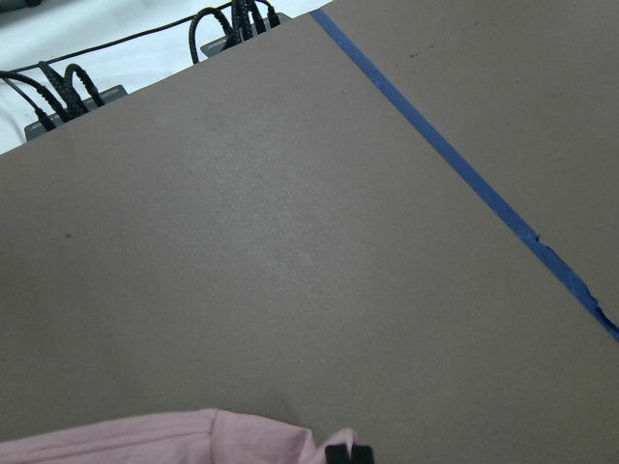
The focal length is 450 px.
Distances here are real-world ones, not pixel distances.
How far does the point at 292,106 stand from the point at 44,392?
0.214 metres

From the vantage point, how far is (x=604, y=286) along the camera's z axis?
23.7cm

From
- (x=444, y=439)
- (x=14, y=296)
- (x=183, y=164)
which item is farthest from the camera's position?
(x=183, y=164)

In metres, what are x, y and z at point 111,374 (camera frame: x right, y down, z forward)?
(-0.097, 0.070, 0.218)

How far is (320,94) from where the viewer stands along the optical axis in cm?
30.0

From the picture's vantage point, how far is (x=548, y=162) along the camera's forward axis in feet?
0.895

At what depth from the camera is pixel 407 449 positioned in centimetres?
20.3

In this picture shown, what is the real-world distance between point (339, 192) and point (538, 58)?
0.588 feet

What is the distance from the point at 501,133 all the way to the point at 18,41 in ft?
1.588

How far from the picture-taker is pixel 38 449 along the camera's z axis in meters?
0.202

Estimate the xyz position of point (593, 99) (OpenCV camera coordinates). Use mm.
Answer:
(187, -87, 295)

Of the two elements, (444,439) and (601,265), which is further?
(601,265)

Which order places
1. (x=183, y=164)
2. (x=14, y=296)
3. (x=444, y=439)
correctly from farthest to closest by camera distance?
(x=183, y=164) → (x=14, y=296) → (x=444, y=439)

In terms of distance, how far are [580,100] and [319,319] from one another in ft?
0.748

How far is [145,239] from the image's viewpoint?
9.94 inches

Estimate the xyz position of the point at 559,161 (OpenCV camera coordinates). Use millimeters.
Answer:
(152, -42, 273)

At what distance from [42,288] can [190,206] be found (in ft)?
0.292

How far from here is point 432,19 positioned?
332 millimetres

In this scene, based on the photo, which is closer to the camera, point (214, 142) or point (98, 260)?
point (98, 260)

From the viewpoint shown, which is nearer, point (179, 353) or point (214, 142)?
point (179, 353)

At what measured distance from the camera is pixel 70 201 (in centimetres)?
26.4

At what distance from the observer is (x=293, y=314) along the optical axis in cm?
23.2

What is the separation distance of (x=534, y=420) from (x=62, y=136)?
1.022 ft
